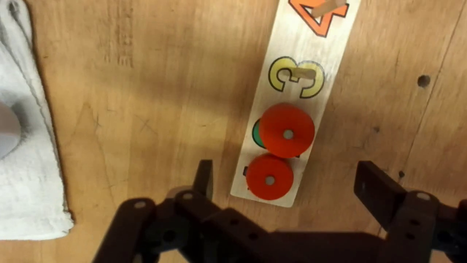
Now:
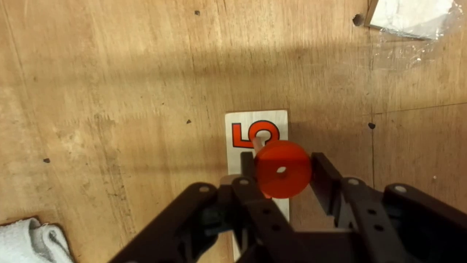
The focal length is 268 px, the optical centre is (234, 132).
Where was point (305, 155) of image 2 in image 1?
moved
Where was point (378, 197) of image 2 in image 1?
on the gripper
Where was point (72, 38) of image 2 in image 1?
out of view
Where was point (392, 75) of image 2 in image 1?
out of view
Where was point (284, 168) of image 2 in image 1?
moved
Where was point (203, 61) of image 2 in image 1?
out of view
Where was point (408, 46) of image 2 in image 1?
out of view
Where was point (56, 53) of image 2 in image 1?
out of view
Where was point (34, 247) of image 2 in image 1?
out of view
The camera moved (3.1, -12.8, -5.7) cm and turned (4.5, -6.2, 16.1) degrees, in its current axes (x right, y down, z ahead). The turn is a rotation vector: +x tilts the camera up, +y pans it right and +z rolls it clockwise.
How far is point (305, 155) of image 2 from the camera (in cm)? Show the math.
In image 1: it moved, so can't triangulate
Depth ≈ 15.8 cm
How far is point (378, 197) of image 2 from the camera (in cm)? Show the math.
In image 1: it moves with the camera, so can't triangulate
Depth ≈ 12.1 cm
